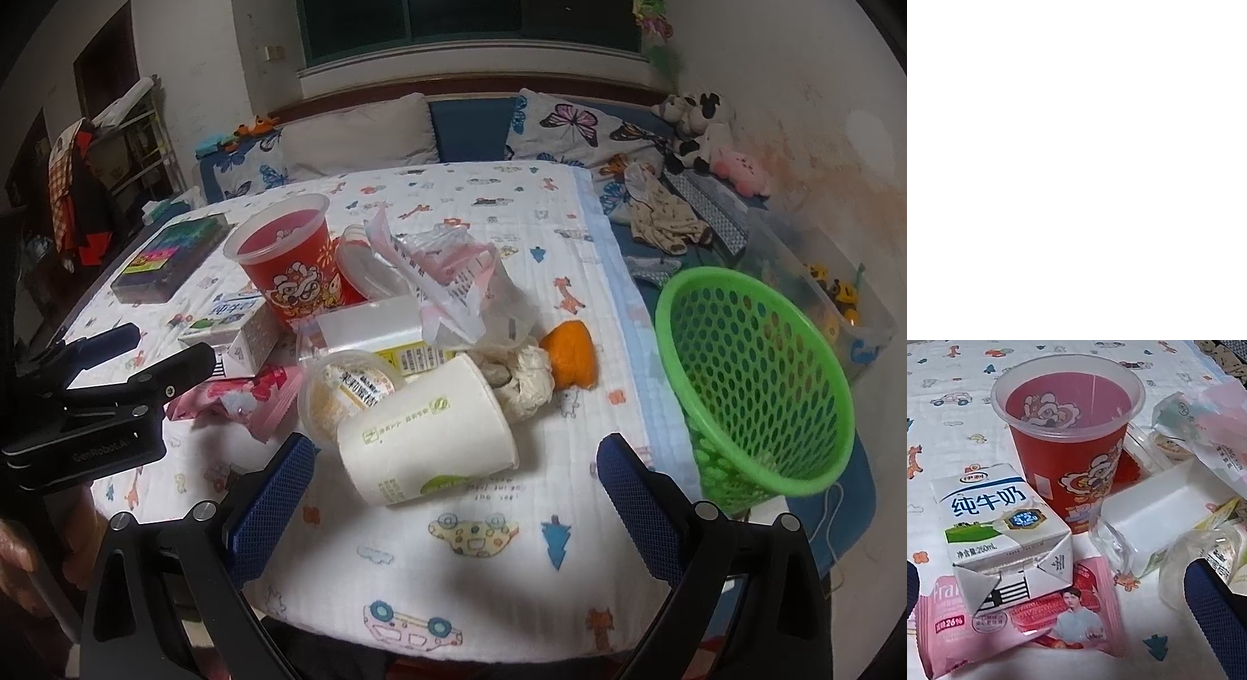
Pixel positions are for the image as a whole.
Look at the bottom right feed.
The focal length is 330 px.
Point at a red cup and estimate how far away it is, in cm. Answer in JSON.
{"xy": [1068, 437], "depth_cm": 16.7}
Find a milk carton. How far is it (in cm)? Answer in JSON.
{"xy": [1004, 528], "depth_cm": 17.2}
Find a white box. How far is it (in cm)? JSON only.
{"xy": [1156, 512], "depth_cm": 26.2}
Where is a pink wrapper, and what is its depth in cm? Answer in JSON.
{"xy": [1017, 619], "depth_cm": 16.3}
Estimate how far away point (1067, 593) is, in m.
0.182
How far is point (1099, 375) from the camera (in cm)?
21.8
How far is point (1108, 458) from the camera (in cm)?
19.1
